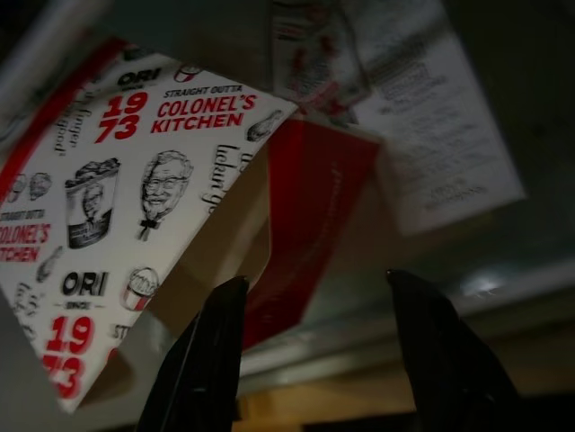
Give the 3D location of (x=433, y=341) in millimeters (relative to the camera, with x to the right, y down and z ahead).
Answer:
(33, 29, 81)

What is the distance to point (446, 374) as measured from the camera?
0.074m

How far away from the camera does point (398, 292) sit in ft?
0.333

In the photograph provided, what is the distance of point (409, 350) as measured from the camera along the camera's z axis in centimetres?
9.2

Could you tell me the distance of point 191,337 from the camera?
8.3 cm

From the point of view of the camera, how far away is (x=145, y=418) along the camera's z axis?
6.8cm

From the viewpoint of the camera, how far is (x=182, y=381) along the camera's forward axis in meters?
0.072

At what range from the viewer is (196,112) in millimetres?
122

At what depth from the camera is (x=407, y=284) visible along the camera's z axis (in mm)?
101

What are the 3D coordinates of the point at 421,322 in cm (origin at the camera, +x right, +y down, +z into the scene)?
(3.3, 2.6, 8.7)

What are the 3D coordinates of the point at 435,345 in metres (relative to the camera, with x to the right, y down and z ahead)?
(0.033, 0.029, 0.080)

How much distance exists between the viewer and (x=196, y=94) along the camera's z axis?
125 mm
